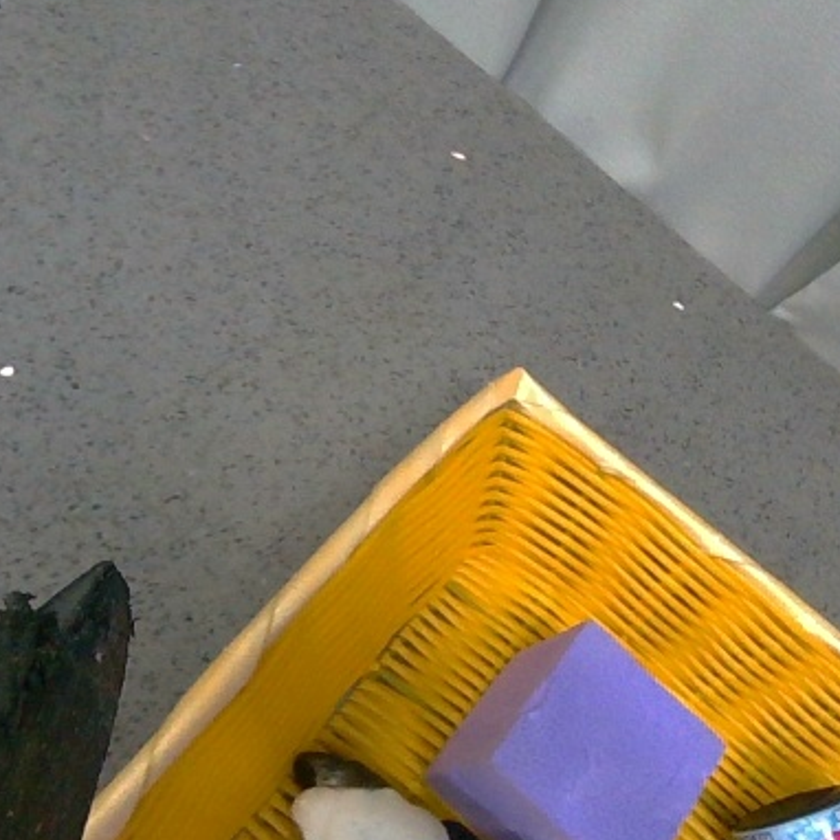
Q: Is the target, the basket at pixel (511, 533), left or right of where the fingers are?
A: right
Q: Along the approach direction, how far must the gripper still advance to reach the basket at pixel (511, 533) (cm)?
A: 19.6 cm
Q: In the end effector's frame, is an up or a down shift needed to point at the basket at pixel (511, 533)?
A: down
